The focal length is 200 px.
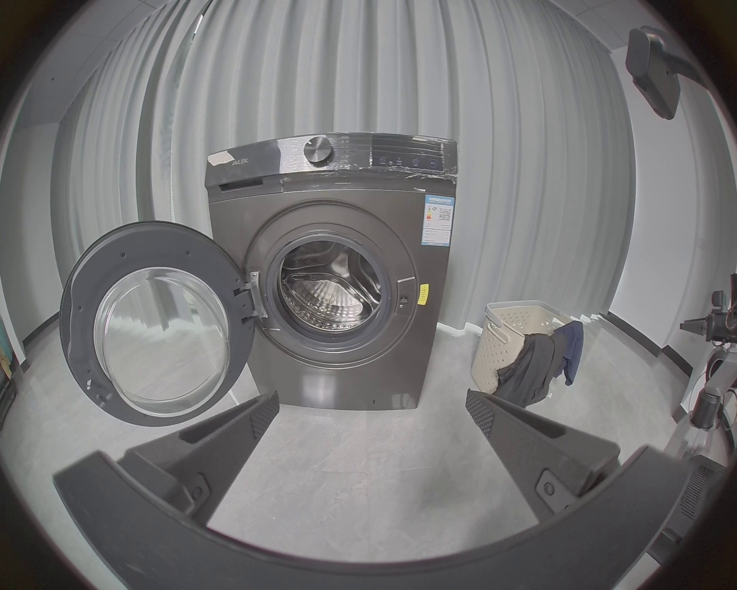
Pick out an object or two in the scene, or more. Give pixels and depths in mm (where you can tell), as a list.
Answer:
- grey washing machine [337, 269]: 754 mm
- cream perforated laundry basket [507, 325]: 581 mm
- navy garment [570, 350]
- steel drum [325, 296]: 800 mm
- black garment [529, 370]: 495 mm

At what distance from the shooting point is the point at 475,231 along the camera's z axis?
940 millimetres

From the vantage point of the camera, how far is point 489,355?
2.259 feet

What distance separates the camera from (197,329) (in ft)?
1.15

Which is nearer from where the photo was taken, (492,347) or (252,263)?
(252,263)

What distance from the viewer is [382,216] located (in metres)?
0.41

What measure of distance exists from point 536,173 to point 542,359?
3.337 feet

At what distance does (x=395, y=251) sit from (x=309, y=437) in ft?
2.11

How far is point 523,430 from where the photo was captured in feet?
0.17

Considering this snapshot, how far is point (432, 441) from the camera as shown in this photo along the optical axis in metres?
0.56

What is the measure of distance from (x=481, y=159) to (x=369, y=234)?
85.3cm

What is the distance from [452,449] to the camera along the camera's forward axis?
0.52 meters

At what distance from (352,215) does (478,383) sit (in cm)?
82.8

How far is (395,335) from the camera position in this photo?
1.736 feet

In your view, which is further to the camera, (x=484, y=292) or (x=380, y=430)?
(x=484, y=292)

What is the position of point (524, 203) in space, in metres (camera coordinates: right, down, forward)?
(0.901, -0.523, 0.903)

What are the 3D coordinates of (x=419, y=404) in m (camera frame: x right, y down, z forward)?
(0.199, 0.428, 0.703)

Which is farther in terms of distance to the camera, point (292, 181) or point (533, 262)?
point (533, 262)
